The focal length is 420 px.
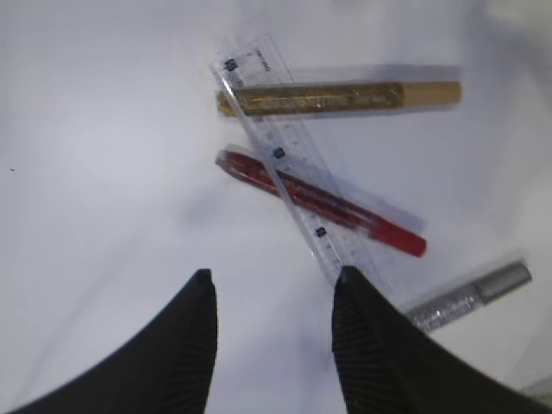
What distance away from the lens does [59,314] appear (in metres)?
0.252

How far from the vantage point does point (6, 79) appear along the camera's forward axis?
8.83 inches

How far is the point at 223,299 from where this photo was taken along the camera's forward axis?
0.847ft

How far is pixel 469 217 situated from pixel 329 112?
0.108m

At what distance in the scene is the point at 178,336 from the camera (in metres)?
0.082

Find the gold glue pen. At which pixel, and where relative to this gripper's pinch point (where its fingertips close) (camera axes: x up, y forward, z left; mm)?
(336,97), offset (75, 106, -33)

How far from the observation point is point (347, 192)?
0.249 m

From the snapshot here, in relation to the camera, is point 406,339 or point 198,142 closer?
point 406,339

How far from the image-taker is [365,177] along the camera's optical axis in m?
0.248

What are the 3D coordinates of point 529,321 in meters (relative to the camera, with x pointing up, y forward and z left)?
(-0.085, 0.277, -0.163)

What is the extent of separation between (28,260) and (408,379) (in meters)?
0.241

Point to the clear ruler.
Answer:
[269,129]

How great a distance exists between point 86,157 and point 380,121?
0.544 ft

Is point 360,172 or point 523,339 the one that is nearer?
point 360,172

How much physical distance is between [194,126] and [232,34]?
53 millimetres

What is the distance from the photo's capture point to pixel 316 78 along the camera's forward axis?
0.235 metres

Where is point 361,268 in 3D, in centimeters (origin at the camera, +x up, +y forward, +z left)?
(-4.8, 26.0, -5.1)

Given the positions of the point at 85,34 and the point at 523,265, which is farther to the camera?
the point at 523,265

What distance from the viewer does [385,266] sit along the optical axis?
261mm
